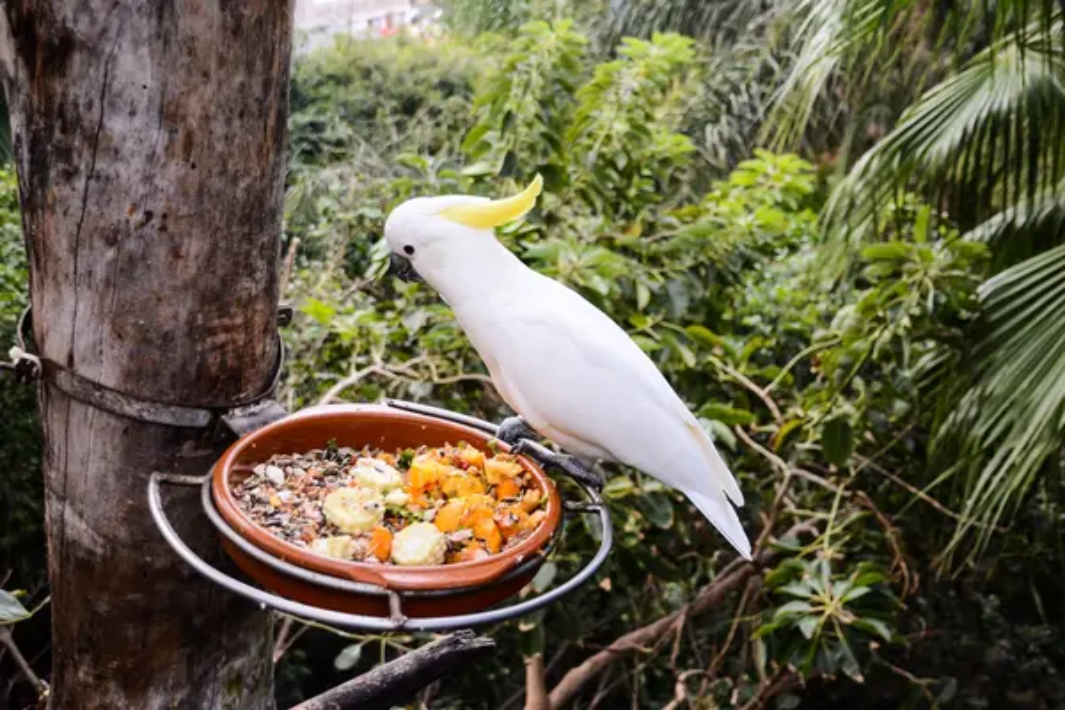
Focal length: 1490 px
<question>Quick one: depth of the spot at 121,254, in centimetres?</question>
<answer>about 116.7 centimetres</answer>
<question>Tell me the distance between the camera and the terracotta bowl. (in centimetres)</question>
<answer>about 111.2 centimetres</answer>
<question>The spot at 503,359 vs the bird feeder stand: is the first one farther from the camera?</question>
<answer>yes</answer>
